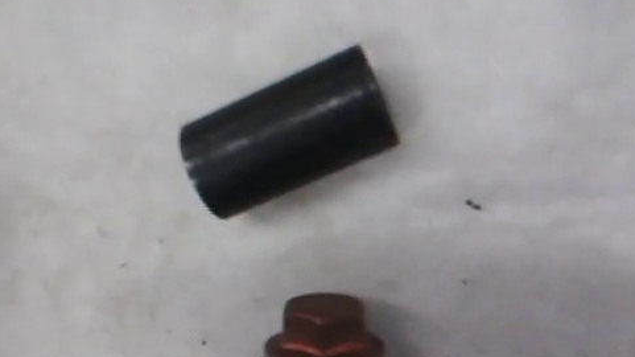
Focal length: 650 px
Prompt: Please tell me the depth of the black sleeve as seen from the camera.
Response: about 4.2 in

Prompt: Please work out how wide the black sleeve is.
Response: about 0.7 in

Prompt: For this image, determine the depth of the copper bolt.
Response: about 4.3 in

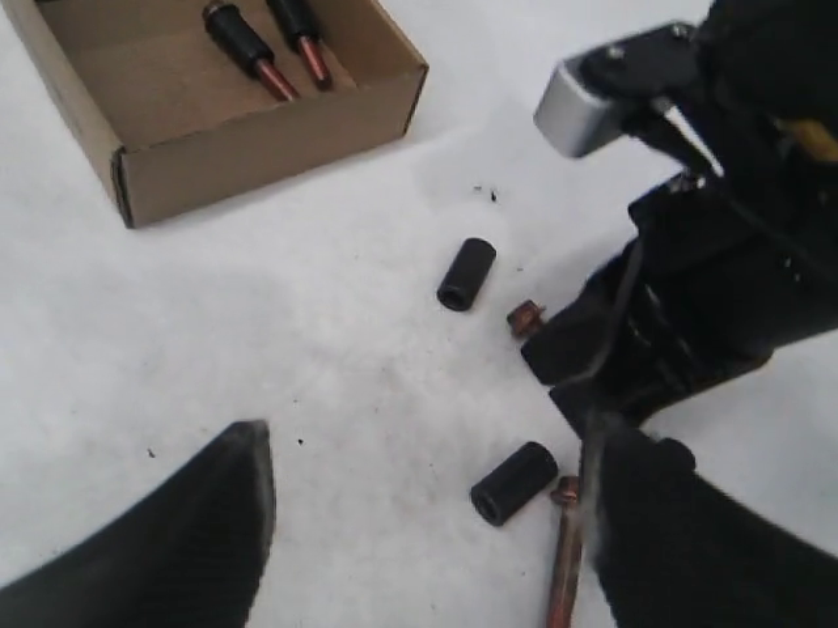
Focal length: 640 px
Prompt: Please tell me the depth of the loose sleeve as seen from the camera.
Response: about 9.6 in

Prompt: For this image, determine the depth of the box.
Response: about 10.9 in

